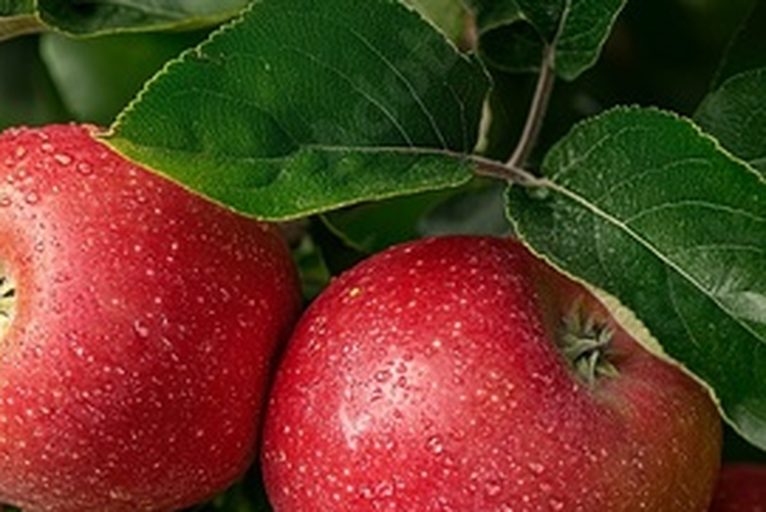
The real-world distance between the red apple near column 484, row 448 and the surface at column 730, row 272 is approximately 1.9 in.
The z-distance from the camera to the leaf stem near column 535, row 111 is 21.0 in.
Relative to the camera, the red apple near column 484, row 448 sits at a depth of 19.6 in.
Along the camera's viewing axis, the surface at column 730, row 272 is 19.3 in out.
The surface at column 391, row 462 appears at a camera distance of 19.8 in.
